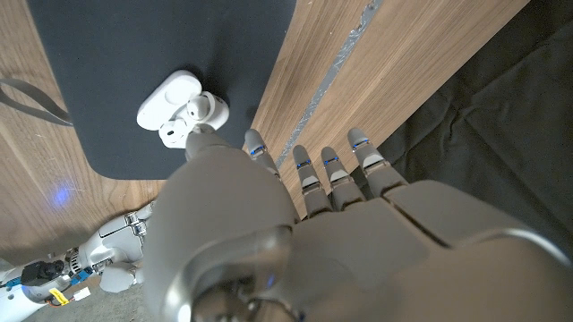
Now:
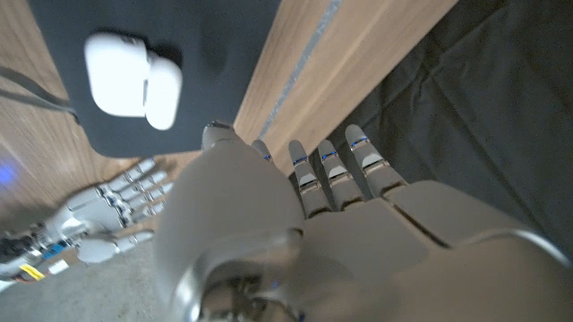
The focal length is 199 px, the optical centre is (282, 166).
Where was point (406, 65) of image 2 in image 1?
[432, 106]
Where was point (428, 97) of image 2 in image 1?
[461, 139]
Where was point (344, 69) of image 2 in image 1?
[363, 106]
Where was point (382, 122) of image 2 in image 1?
[408, 164]
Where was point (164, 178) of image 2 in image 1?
hidden
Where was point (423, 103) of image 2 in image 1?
[456, 145]
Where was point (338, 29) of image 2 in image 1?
[357, 64]
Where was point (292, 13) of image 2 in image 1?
[308, 47]
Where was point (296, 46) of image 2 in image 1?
[312, 79]
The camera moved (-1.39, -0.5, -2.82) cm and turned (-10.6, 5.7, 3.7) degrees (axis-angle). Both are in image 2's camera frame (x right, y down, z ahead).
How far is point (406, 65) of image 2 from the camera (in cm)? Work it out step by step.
Match in image 1: (432, 106)
Lens distortion: small, but non-square pixels can throw off triangulation
Depth by eye: about 43.9 cm
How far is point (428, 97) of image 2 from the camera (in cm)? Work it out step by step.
Match in image 1: (461, 139)
Lens distortion: small, but non-square pixels can throw off triangulation
Depth by eye: about 40.5 cm
